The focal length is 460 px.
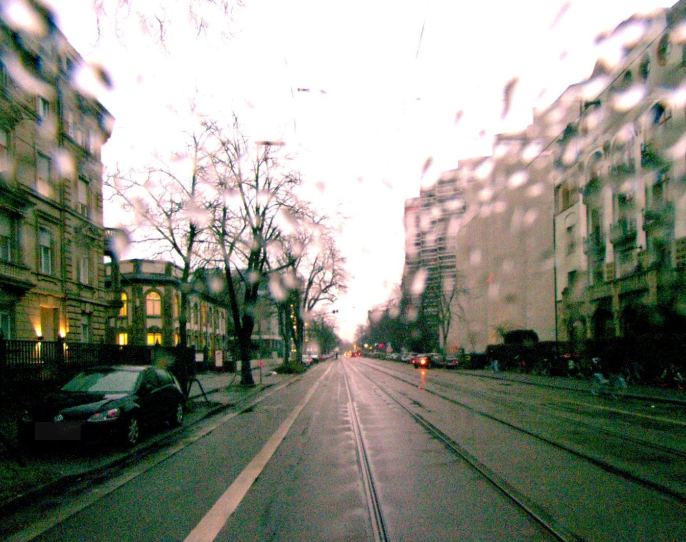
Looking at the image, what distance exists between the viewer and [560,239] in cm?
3679

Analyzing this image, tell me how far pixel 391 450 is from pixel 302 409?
672cm

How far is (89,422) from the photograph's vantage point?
7.57m

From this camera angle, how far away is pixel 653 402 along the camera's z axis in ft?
40.6

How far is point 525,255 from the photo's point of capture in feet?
166

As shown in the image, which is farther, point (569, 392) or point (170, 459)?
point (569, 392)

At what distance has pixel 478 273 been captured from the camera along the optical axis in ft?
215

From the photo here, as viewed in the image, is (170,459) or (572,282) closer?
(170,459)

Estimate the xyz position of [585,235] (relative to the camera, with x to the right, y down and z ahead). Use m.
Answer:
(16.86, -2.36, 32.01)

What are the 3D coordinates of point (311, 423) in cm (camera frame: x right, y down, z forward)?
(-74, 361, 1063)

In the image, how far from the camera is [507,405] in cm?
1279

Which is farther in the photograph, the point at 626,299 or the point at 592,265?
the point at 592,265

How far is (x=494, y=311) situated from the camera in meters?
56.4

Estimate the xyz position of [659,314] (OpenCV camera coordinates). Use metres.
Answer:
(12.78, 1.75, 17.90)

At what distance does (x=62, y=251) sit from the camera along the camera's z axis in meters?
26.0

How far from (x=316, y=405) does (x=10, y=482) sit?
9.27 metres

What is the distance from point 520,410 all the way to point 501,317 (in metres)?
41.0

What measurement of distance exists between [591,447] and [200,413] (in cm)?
1015

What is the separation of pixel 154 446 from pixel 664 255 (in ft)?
87.7

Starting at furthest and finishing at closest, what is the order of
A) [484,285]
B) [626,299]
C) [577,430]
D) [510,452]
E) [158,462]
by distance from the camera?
[484,285]
[626,299]
[577,430]
[158,462]
[510,452]

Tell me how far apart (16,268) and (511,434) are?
22277mm

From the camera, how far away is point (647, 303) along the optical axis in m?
22.4

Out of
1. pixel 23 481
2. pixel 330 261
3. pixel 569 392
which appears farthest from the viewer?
pixel 330 261
